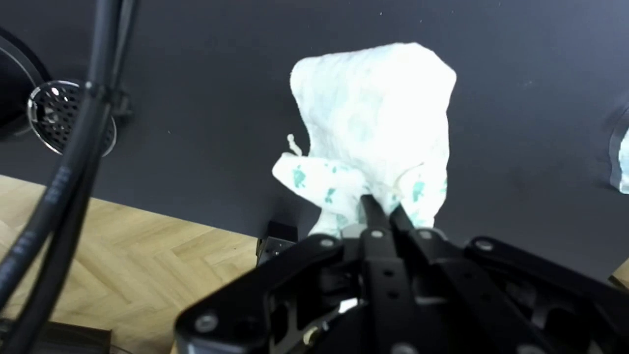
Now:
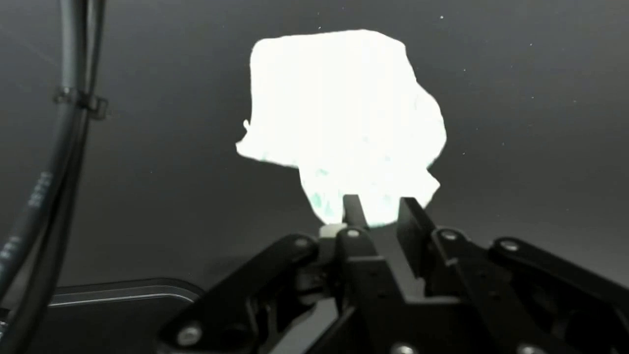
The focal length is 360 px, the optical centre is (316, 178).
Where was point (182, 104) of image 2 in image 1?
out of view
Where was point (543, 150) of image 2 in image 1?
[453, 48]
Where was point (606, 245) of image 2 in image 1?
[470, 178]
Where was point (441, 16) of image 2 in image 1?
out of view
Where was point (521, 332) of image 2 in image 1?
on the gripper
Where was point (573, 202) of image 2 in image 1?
[459, 119]
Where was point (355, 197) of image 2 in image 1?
moved
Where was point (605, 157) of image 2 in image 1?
[502, 82]
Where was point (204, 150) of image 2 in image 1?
out of view
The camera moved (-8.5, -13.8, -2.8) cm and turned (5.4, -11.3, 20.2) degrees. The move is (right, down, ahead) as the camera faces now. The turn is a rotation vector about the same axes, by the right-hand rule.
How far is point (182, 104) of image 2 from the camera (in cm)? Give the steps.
Same point in image 1: out of view, so can't triangulate
Estimated depth ~ 38.0 cm
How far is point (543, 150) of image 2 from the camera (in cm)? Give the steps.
Same point in image 1: (453, 48)
Lens distortion: small
With the camera's turn undone = (453, 48) rotated by (-5.4, 11.3, -20.2) degrees = (481, 22)
Parallax in y = 22 - 150 = -128 px
Pixels from centre = 22 - 178 = -156 px
Depth = (focal length * move down - pixels from centre * move ahead) / parallax = (360 * (-13.8) - (-156) * (-2.8)) / (-128) = (-4968 - 436.8) / (-128) = -5404.8 / (-128) = 42.2 cm
